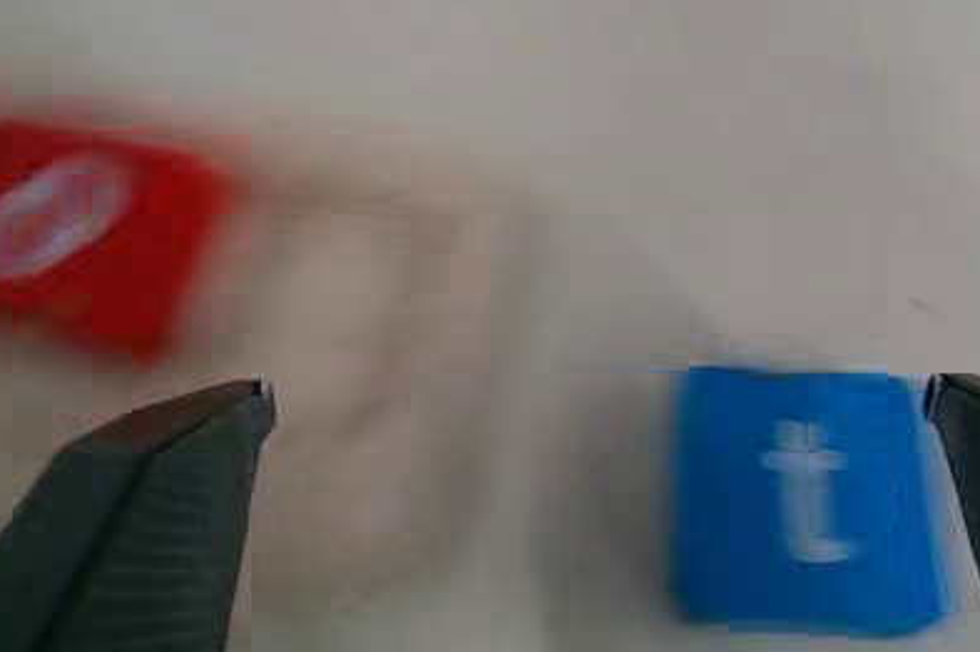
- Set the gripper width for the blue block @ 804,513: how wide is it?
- 3.1 cm.
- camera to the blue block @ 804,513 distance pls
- 11.9 cm.
